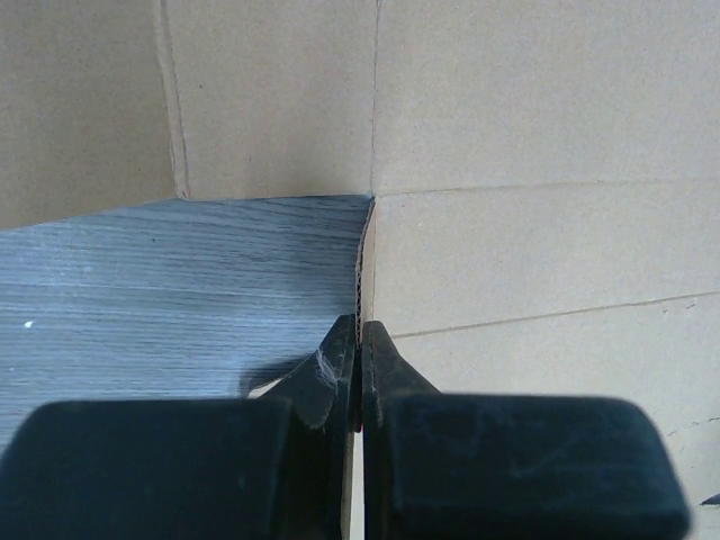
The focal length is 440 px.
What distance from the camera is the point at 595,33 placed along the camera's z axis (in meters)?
0.15

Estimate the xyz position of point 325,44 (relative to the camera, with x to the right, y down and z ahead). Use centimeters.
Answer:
(-1.1, -6.9, 13.2)

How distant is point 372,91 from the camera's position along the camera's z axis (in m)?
0.14

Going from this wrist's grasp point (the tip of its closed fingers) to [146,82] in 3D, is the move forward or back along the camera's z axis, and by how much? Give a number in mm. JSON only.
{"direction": "back", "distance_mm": 25}

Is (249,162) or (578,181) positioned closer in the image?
(249,162)

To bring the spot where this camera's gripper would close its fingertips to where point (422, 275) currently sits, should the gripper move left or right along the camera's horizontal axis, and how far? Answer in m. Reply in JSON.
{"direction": "right", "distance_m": 0.027}

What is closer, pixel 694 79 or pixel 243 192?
pixel 243 192

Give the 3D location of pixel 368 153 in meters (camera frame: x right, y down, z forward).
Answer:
(0.003, -0.040, 0.150)

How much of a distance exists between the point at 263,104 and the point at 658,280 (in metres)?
0.20

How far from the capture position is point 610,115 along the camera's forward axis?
6.66 inches

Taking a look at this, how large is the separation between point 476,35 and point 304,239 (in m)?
0.09

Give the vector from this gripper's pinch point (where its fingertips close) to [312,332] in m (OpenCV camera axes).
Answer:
(-0.017, 0.007, 0.024)

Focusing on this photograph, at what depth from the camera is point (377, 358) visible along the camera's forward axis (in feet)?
0.34

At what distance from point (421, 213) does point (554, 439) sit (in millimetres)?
136

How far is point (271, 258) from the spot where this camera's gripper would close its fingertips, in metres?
0.04

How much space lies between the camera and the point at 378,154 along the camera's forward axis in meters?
0.15

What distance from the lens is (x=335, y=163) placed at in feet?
0.49

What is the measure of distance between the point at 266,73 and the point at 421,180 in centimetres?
6.3

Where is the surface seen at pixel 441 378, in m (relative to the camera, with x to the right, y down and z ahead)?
(0.037, 0.049, 0.202)

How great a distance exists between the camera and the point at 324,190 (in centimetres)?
15.1

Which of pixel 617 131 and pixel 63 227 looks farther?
pixel 617 131

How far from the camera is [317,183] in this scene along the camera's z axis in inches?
5.88

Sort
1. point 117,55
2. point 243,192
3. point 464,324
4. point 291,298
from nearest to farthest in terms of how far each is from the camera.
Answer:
point 117,55, point 243,192, point 291,298, point 464,324

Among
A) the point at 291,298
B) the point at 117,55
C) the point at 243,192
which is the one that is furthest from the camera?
the point at 291,298

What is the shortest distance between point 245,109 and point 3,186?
73mm

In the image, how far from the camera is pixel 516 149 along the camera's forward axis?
6.47 inches

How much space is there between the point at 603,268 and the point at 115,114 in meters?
0.20
